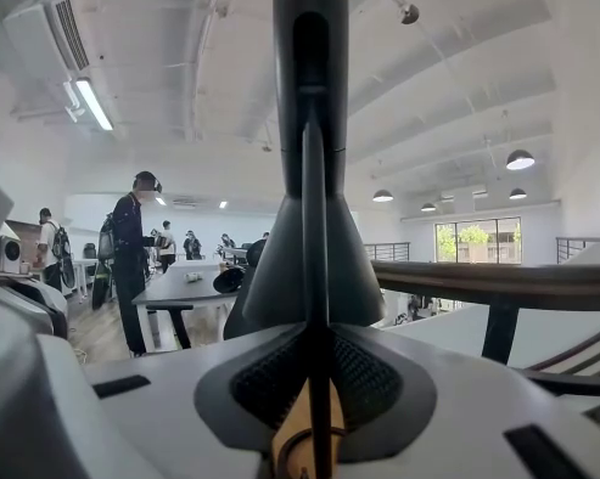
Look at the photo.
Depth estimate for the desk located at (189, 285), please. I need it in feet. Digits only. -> 4.9
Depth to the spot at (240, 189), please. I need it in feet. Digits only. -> 14.4
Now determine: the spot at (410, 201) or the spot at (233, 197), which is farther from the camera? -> spot at (410, 201)
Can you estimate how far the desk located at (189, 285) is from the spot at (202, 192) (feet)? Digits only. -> 10.7
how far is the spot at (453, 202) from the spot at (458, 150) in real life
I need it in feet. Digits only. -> 7.4
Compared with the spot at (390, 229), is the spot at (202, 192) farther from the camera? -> no
